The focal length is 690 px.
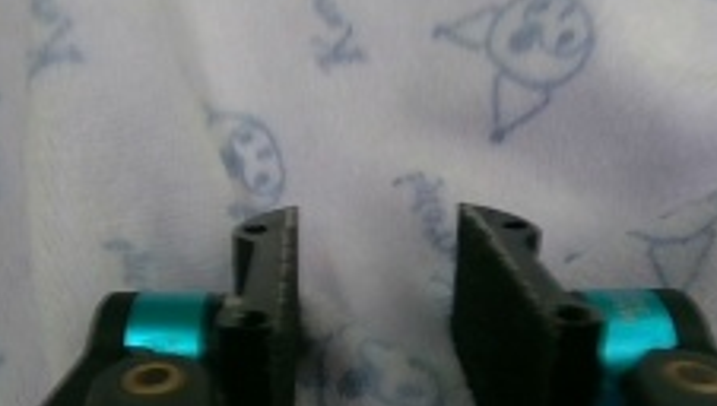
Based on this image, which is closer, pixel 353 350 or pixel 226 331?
pixel 226 331

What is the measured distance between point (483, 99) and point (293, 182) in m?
0.046

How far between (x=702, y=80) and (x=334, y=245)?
80mm

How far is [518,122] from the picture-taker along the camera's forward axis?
152 millimetres

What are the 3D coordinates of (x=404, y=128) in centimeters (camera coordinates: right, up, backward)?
(1.0, 1.7, -15.7)

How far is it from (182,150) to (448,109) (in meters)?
0.059

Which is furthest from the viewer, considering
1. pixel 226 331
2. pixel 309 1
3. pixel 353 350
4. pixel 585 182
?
pixel 309 1

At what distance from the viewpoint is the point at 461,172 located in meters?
0.149

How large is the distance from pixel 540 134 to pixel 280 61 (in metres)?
0.062

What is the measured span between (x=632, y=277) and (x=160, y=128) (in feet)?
0.328

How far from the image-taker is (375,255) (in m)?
0.145

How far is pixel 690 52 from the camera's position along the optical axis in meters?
0.148

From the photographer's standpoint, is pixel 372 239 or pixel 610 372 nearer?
pixel 610 372

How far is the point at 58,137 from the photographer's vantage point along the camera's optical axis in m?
0.144

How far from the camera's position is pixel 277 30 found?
6.66 inches

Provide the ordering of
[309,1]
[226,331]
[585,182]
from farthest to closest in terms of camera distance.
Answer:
[309,1]
[585,182]
[226,331]

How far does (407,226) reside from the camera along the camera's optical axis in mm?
146

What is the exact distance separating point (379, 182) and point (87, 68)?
0.235ft

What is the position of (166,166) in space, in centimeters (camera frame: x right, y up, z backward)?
(-4.0, 0.8, -14.3)

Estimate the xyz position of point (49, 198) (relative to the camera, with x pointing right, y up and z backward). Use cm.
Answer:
(-6.3, 0.1, -13.7)

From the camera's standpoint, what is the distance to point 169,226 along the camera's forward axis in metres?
0.139

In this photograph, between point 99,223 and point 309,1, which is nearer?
point 99,223

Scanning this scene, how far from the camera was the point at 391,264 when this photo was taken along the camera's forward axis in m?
0.142
